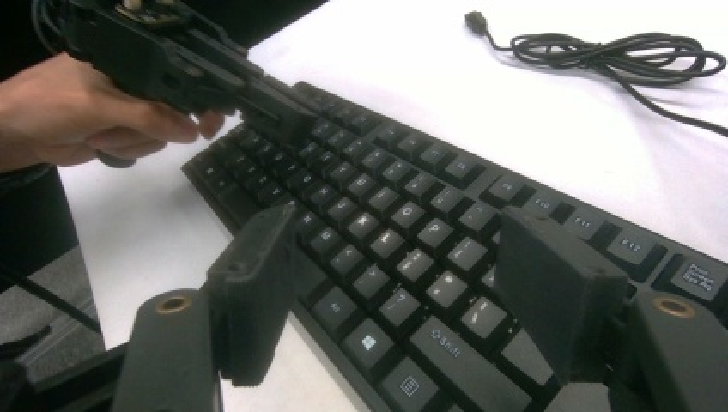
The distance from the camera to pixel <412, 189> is 199 mm.
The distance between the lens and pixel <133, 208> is 303 mm.
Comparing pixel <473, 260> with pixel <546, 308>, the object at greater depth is pixel <473, 260>.
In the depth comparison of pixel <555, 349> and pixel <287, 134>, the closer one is pixel <555, 349>.
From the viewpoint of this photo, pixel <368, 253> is 186 mm away.
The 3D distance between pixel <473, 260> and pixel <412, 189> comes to 54 mm.
